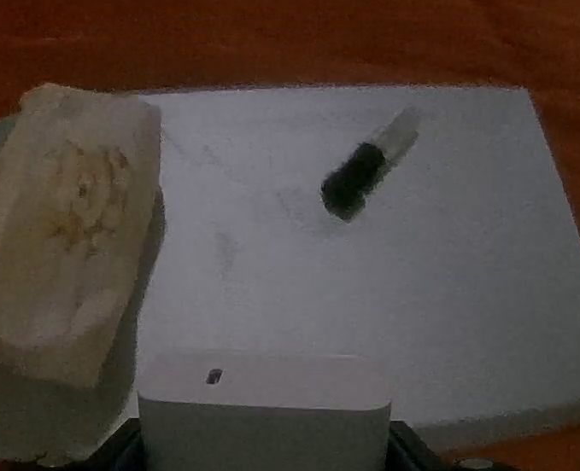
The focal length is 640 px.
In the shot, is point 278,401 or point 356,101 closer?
point 278,401

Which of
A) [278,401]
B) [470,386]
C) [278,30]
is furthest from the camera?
[278,30]

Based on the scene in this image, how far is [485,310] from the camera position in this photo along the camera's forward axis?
13.58 inches

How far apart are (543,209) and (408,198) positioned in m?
0.092

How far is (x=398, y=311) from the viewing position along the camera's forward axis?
0.338m

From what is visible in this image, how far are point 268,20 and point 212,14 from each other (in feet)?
0.140

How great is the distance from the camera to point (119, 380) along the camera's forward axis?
0.314m

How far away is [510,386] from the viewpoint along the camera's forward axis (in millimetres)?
327

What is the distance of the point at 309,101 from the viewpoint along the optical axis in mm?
404

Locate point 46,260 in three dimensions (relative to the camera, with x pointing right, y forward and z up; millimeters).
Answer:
(-109, 276, -10)

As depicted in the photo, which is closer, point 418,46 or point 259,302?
point 259,302

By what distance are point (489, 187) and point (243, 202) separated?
0.501 feet

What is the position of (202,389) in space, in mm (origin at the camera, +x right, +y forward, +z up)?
(-17, 121, -29)

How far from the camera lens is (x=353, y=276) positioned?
0.345 m

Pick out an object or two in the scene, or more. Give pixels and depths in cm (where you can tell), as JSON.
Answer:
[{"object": "cream tissue pack", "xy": [43, 229], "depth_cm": 27.8}, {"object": "small black-and-clear tube", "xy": [365, 167]}, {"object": "pale grey mat", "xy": [404, 290], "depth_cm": 34.4}]

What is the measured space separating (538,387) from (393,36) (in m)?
0.275

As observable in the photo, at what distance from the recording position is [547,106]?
0.445 metres

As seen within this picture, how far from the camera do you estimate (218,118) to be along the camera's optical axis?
391 millimetres
